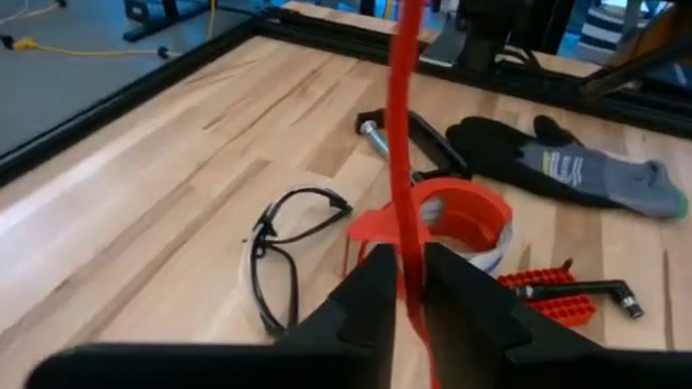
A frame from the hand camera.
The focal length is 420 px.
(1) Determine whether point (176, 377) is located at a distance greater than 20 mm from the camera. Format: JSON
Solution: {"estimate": true}
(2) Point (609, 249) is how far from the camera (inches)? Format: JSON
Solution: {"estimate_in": 14.7}
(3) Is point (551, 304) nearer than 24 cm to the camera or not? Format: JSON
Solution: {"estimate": false}
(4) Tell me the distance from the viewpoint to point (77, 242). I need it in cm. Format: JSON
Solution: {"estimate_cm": 35.9}
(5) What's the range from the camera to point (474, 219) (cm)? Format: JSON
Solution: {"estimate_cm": 35.3}
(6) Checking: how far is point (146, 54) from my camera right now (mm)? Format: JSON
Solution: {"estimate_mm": 2484}
